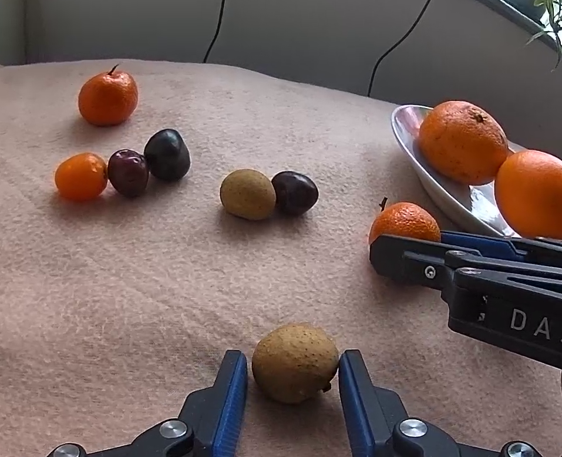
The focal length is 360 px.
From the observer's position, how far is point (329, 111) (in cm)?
29.9

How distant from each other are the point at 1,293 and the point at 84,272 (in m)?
0.039

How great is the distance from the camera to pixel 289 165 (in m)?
0.223

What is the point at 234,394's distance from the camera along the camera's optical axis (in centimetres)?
9.2

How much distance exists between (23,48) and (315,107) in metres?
0.416

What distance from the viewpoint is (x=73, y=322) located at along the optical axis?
116 mm

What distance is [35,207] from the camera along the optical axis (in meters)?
0.151

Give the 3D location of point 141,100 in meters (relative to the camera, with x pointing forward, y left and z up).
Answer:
(0.245, 0.104, 0.098)

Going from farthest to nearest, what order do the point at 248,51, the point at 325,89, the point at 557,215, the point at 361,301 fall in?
the point at 248,51 → the point at 325,89 → the point at 557,215 → the point at 361,301

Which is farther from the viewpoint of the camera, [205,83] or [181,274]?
[205,83]

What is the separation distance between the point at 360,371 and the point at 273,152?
0.161m

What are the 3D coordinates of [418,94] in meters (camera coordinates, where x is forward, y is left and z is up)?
(0.517, -0.214, 0.217)

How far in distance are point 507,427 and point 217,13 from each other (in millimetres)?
485

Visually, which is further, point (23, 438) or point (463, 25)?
point (463, 25)

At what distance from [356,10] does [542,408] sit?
47.7 centimetres

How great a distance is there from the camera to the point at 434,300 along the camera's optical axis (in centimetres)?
16.8

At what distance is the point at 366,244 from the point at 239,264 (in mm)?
71

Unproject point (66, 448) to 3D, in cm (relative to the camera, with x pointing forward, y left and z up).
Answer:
(6.1, 5.1, -4.9)

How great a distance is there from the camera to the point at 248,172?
0.572 ft

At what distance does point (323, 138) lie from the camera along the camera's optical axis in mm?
259

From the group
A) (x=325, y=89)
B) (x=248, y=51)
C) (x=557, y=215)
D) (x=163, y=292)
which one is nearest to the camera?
(x=163, y=292)

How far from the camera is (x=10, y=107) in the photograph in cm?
20.7

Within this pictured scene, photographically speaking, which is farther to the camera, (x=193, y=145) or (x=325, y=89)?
(x=325, y=89)
